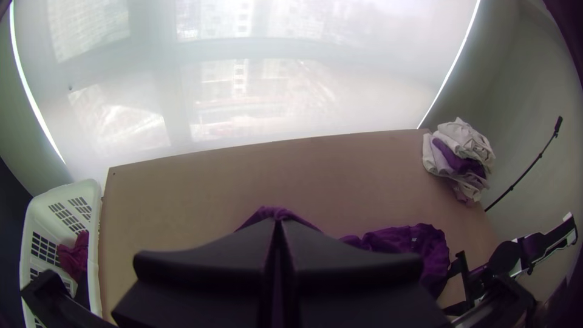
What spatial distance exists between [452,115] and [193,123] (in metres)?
1.372

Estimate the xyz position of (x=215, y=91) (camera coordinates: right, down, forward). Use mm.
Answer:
(-205, -257, 650)

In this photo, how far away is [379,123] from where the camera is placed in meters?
0.983

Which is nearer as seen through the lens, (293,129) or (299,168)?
(299,168)

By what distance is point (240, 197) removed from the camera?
448mm

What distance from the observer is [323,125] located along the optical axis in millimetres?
898

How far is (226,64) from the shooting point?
23.16 inches

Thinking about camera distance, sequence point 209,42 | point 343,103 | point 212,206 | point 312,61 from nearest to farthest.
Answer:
point 212,206
point 209,42
point 312,61
point 343,103

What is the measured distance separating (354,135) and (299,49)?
335mm

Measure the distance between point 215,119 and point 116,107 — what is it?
0.380 m

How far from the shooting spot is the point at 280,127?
846 mm

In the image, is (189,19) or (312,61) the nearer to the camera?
(189,19)

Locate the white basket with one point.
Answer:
[93,262]

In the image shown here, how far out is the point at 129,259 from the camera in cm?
31.5

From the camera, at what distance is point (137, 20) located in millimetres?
370

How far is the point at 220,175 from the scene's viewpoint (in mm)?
478

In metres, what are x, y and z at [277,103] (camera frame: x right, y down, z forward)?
(0.001, -0.240, 0.756)

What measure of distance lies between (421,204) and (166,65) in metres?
0.866
